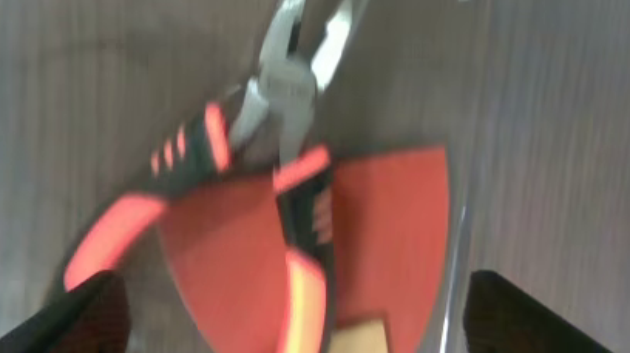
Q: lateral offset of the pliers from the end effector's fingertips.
left 0.002 meters

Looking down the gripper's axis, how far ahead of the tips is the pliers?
0.086 meters

